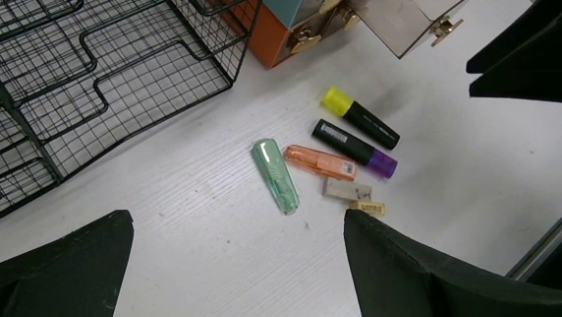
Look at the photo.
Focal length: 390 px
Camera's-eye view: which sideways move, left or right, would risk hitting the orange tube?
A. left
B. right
B.
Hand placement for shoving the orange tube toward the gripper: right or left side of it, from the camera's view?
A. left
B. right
B.
